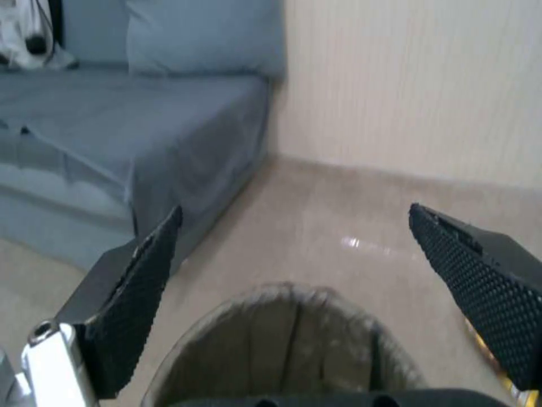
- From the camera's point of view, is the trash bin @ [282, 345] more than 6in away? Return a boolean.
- True
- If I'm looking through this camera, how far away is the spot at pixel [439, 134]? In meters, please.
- 1.056m.
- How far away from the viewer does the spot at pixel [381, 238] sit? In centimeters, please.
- 85.6cm.
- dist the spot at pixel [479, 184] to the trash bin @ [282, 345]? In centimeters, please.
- 109.4cm.
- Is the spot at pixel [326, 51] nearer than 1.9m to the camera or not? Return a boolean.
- True
